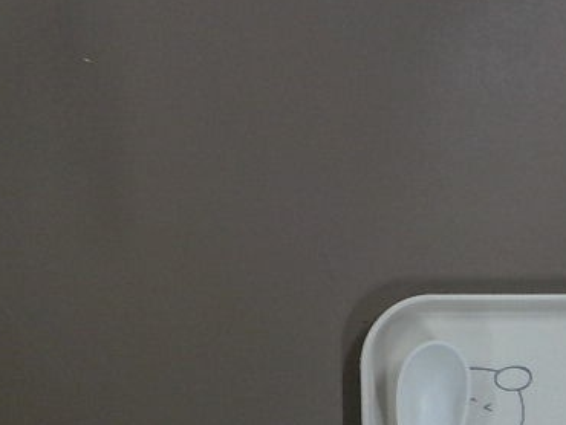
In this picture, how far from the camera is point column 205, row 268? About 0.343 m
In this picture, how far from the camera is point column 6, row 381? About 0.327 m
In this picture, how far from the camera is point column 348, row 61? About 0.365 m
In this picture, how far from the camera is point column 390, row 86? About 0.365 m
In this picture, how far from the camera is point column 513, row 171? About 0.367 m
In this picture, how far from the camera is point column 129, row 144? About 0.347 m
